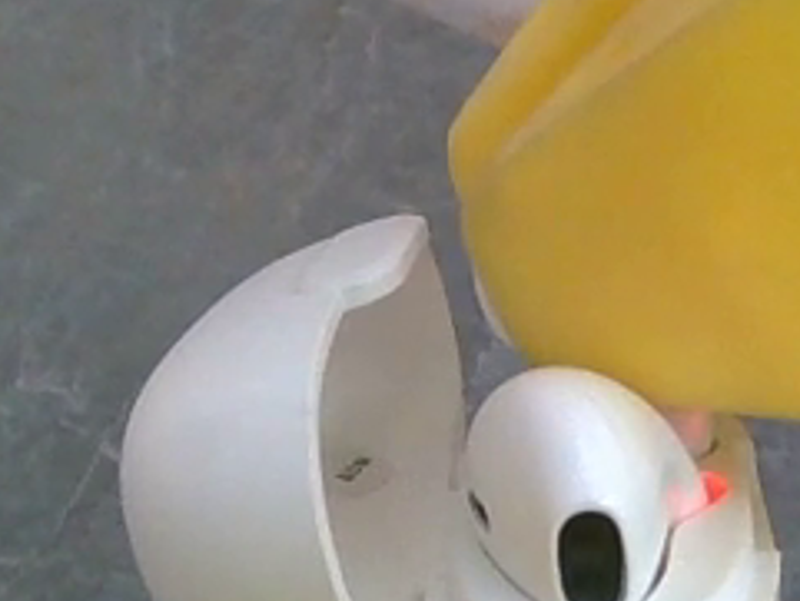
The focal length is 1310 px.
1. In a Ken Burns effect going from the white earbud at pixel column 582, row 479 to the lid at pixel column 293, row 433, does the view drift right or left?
left
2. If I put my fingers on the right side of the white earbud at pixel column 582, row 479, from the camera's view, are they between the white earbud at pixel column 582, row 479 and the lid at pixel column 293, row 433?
no
